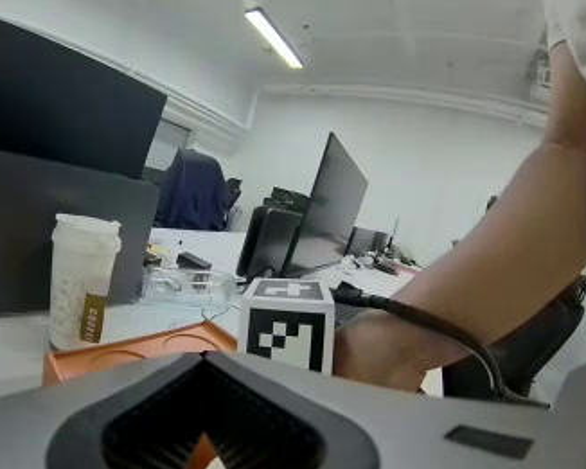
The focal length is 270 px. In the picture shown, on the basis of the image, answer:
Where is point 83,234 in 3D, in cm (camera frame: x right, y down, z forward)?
(-23.5, 0.4, 24.6)

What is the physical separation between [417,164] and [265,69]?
286.3 cm

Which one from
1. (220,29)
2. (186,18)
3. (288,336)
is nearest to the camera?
(288,336)

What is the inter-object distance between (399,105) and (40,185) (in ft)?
14.138

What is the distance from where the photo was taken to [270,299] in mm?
184

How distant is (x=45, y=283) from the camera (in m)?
0.304

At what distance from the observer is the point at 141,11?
228.5cm

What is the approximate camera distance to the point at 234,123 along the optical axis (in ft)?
13.375

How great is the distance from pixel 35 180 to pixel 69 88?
24.4 centimetres

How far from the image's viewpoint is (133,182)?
39.3 centimetres

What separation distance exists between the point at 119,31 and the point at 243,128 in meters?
2.454

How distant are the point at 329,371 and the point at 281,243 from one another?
804 mm

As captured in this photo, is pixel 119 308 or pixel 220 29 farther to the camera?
pixel 220 29

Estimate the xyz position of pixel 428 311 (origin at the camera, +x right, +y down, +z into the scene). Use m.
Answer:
(0.091, 0.050, 0.182)

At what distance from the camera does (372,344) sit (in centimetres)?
18.7

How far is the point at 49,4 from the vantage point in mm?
1399

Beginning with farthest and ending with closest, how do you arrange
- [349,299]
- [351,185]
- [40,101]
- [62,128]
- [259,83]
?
[259,83] > [351,185] > [62,128] > [40,101] > [349,299]

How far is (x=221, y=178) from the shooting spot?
167.1 centimetres

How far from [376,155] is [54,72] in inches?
154.54

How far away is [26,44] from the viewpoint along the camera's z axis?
0.240 m

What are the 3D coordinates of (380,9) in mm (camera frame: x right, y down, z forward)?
(1187, -2500, 2661)

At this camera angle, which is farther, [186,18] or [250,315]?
[186,18]

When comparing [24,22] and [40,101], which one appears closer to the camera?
[40,101]
